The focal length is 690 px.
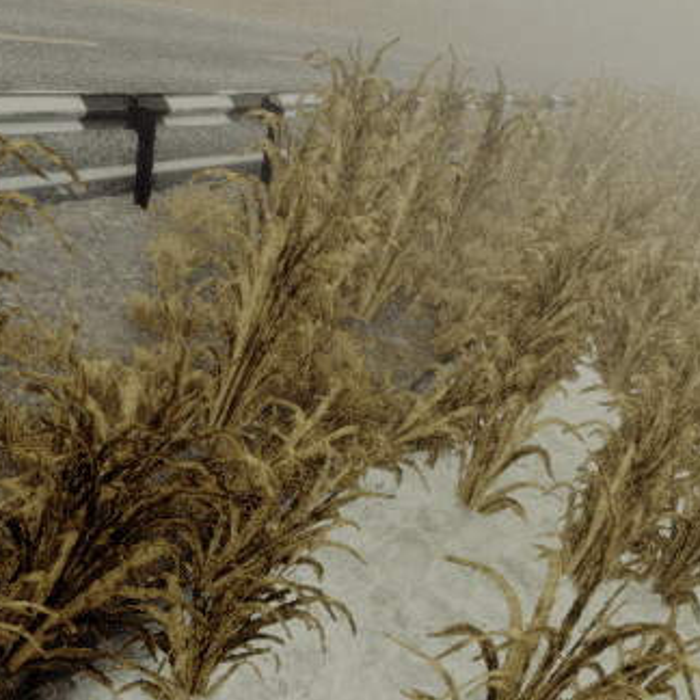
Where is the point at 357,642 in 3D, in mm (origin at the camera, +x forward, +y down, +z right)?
(3901, 1744, 51)

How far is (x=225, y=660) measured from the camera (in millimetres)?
3251

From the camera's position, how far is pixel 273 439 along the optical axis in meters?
4.77

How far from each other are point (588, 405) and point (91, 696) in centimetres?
578

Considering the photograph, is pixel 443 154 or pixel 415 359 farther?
pixel 443 154

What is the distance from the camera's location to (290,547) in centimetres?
314

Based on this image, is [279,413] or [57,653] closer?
[57,653]

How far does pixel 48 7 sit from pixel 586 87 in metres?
10.4

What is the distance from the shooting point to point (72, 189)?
277 inches

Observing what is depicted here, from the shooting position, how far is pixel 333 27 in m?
24.9

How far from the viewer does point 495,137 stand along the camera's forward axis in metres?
7.67

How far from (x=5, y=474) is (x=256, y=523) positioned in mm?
1428

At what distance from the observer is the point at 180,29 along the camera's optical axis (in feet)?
48.0

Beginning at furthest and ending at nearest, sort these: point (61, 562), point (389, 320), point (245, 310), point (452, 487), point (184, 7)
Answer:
1. point (184, 7)
2. point (389, 320)
3. point (452, 487)
4. point (245, 310)
5. point (61, 562)

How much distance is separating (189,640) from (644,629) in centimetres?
188

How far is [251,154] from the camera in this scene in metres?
9.41

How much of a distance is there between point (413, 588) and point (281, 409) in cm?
159

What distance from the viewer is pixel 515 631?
2134mm

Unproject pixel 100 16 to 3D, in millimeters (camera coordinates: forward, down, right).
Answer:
(13470, -5496, -4098)

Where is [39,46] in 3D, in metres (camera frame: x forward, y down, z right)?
(10.40, -3.83, -3.95)

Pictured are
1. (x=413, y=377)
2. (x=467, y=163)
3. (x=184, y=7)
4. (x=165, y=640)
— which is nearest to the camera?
(x=165, y=640)

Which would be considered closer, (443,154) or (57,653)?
(57,653)
